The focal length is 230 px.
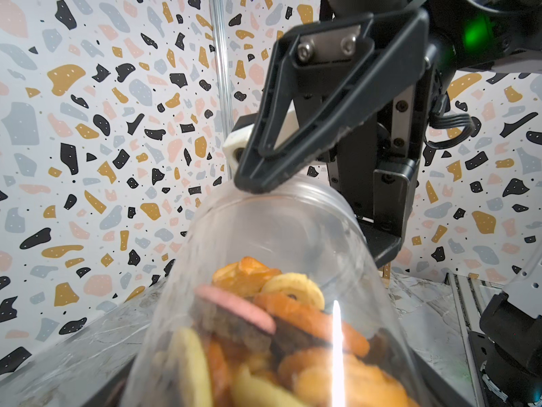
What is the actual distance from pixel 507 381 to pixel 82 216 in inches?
32.66

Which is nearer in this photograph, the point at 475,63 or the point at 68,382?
the point at 475,63

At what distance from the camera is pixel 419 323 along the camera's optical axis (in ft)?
1.53

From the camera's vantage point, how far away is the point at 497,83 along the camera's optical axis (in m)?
0.48

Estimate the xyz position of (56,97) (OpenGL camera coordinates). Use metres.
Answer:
(-0.413, 0.191, -0.462)

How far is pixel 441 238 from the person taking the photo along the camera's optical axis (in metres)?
0.60

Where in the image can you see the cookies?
(273, 317)

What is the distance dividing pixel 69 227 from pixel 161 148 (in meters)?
0.28

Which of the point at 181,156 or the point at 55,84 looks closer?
the point at 55,84

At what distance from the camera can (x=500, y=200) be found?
1.712ft

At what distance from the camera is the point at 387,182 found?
0.14m

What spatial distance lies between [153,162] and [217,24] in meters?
0.47

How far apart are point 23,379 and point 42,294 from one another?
13.6 centimetres

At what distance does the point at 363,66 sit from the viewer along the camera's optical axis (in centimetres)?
8.9

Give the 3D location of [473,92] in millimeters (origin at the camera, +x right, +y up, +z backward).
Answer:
(455, 232, -504)

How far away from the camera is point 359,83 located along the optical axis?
0.272 ft

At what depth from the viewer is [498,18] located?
14.1 centimetres

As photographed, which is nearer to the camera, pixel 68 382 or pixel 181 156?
pixel 68 382
